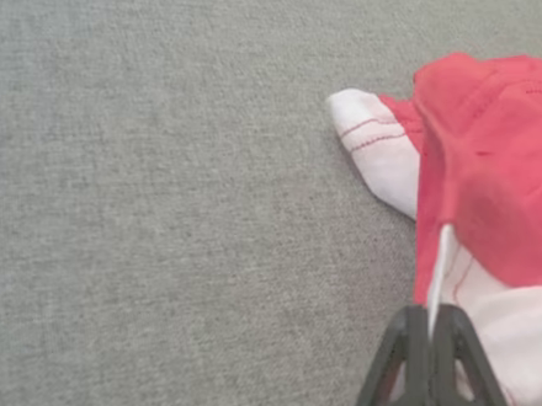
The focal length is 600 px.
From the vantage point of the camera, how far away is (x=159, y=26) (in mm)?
221

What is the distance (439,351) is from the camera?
0.084m

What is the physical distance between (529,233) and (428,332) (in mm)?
55

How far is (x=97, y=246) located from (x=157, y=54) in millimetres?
79

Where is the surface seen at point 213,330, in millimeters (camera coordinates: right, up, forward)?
(-13, -29, 144)

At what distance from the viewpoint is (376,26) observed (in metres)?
0.249

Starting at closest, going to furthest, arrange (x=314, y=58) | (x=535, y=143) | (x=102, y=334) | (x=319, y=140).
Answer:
(x=102, y=334)
(x=535, y=143)
(x=319, y=140)
(x=314, y=58)

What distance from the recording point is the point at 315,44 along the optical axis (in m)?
0.230

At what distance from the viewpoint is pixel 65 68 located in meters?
0.198

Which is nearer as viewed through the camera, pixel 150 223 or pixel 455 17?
pixel 150 223

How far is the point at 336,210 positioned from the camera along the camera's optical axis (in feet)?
0.571

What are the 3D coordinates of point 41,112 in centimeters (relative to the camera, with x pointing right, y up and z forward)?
(-5.9, 2.3, 18.3)

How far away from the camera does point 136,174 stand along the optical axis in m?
0.173

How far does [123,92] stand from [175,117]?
1.7cm

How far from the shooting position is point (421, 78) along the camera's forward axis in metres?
0.205

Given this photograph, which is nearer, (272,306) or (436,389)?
(436,389)

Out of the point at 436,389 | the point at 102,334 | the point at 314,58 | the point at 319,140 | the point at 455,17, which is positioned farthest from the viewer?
the point at 455,17

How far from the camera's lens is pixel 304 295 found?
153 mm

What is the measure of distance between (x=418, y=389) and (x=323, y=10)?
0.202m

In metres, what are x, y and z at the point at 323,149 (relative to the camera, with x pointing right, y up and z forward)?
(0.016, 0.016, 0.190)

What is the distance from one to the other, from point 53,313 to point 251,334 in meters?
0.042

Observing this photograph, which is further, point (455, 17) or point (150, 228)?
point (455, 17)

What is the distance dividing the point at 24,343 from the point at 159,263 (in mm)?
33
